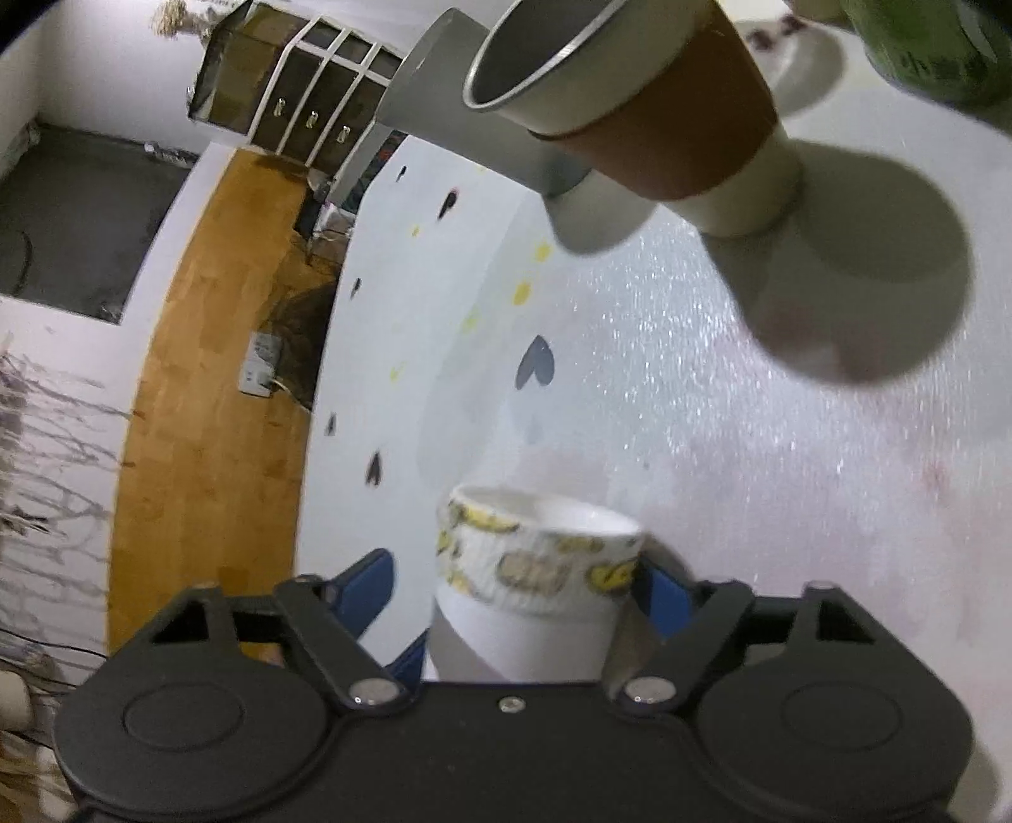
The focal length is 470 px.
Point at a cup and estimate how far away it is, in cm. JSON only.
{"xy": [536, 573], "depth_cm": 12.1}
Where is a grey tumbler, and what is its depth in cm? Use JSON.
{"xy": [423, 101], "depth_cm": 17.7}
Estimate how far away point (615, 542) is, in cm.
12.5
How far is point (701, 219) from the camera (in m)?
0.15
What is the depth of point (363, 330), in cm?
48.0
